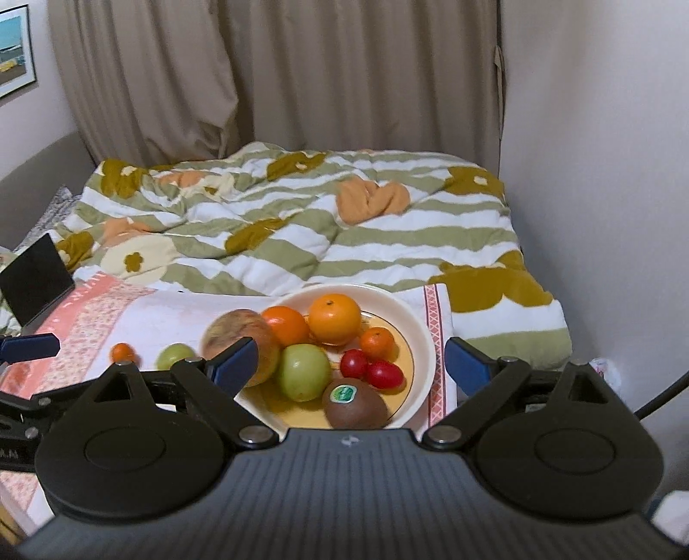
farther of the spot at (507, 37) and the spot at (150, 138): The spot at (150, 138).
larger camera distance the spot at (121, 60) or the spot at (118, 406): The spot at (121, 60).
depth to the spot at (285, 32): 106.0 cm.
measured depth of the spot at (354, 78): 117.1 cm.
distance the spot at (150, 138) to the spot at (118, 406): 163.8 cm.
the spot at (300, 254) depth estimate: 74.1 cm.
direct distance the spot at (300, 254)–the spot at (285, 32): 100.0 cm.
